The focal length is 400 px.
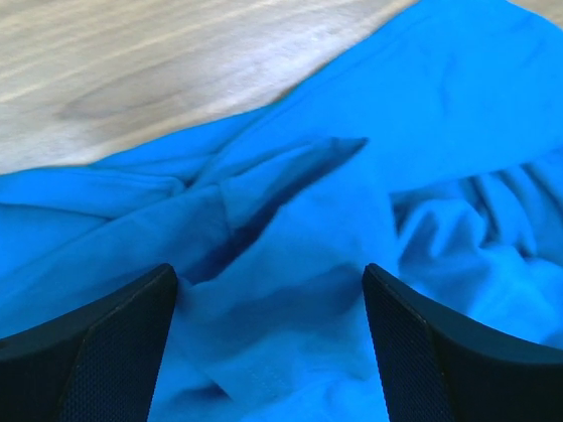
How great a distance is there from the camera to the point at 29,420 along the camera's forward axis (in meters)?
0.064

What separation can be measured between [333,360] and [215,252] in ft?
0.238

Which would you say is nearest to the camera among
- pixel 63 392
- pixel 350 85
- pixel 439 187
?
pixel 63 392

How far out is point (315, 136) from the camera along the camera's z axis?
0.160 metres

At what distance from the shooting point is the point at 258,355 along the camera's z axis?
0.538 ft

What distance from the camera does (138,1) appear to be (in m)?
0.153

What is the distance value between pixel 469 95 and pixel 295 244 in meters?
0.111

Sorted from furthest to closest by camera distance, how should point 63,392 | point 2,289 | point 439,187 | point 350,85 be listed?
point 439,187 > point 350,85 > point 2,289 > point 63,392

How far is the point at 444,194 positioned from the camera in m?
0.197

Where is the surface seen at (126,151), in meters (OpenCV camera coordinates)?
(-0.060, -0.023, 0.154)

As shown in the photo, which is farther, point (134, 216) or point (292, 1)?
point (292, 1)

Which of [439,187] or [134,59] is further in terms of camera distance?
[439,187]

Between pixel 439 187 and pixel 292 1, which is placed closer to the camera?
pixel 292 1

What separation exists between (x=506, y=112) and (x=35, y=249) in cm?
21.0

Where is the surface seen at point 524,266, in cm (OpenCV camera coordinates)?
(11.4, 2.6, 18.2)

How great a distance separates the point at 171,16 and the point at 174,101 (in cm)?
3.2

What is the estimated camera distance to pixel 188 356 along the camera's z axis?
6.32 inches

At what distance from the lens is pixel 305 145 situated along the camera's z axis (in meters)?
0.155

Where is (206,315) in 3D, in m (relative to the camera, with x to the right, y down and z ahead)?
(-0.029, 0.040, 0.151)

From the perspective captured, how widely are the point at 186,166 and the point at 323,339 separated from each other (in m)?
0.092

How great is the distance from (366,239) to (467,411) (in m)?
0.090

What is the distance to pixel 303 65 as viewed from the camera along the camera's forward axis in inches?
6.94

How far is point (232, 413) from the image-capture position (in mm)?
178
